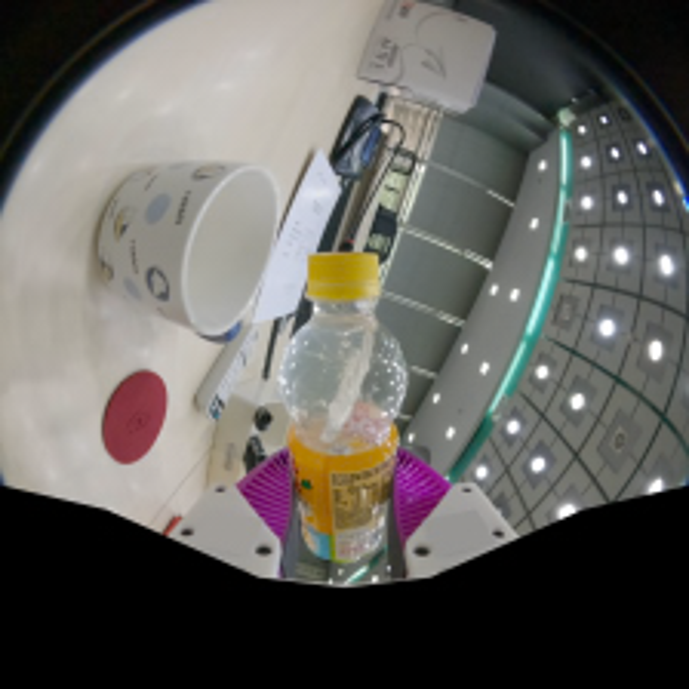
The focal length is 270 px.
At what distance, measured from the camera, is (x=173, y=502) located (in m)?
0.251

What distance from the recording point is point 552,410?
6.613 ft

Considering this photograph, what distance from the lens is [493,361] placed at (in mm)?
3585

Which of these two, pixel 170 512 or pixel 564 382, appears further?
pixel 564 382

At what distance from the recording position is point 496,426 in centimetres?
298.5

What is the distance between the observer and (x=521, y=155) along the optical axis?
337.2 cm

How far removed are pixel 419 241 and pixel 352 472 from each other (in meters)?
5.204

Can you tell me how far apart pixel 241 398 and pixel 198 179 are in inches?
13.01

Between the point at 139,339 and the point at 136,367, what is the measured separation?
0.023 m

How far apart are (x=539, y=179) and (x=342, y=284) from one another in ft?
16.773

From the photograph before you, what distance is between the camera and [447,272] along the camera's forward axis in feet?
15.914

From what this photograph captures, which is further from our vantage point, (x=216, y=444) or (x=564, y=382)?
(x=564, y=382)

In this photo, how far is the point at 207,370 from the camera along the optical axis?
0.292 metres

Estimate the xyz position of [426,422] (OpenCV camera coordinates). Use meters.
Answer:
(1.739, 1.695, 5.417)

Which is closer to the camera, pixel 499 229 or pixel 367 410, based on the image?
pixel 367 410

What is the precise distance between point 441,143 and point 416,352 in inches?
173.62

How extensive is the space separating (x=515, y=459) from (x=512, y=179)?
16.103 feet

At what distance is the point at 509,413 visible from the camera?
2.812 meters

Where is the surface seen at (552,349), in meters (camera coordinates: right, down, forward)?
(2.302, 0.060, 2.320)

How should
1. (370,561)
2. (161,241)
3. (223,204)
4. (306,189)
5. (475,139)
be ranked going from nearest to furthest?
1. (161,241)
2. (223,204)
3. (306,189)
4. (475,139)
5. (370,561)

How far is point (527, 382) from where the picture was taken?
8.673 feet

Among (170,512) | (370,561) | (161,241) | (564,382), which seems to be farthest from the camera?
(370,561)

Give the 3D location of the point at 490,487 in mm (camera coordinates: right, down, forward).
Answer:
(1725, 1701, 2490)
